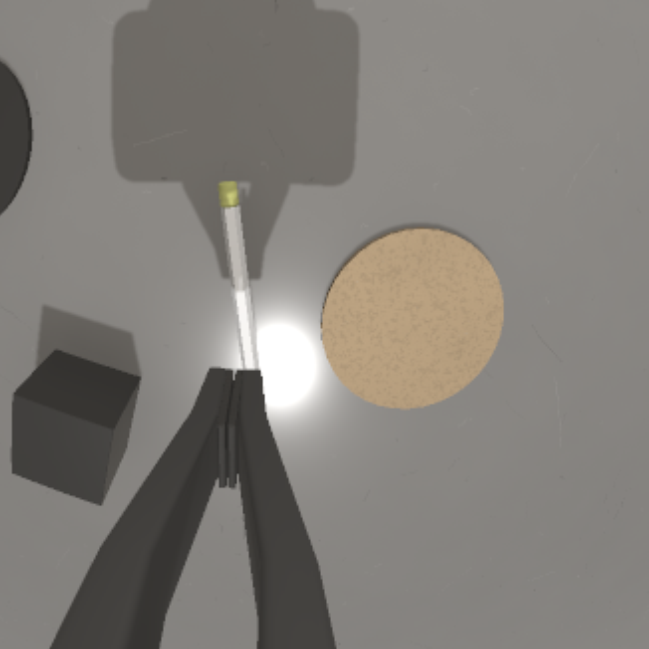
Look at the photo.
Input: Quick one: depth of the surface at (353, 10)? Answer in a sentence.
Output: The camera sees the surface at (353, 10) at a depth of 17.1 centimeters.
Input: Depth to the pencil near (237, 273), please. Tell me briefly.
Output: The pencil near (237, 273) sits 20.1 centimeters from the camera.
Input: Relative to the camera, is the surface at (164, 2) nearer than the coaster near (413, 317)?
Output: yes
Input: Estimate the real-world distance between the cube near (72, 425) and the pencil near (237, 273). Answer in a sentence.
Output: The 3D distance between the cube near (72, 425) and the pencil near (237, 273) comes to 9.8 centimeters.
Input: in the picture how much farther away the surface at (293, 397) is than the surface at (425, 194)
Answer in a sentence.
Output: The offset in depth of the surface at (293, 397) relative to the surface at (425, 194) is 3.1 centimeters.
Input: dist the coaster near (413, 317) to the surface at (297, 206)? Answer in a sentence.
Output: The coaster near (413, 317) and the surface at (297, 206) sit about 7.5 centimeters from each other.
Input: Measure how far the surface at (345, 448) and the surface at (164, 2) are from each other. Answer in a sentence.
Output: As the crow flies, the surface at (345, 448) to the surface at (164, 2) is 23.8 centimeters.
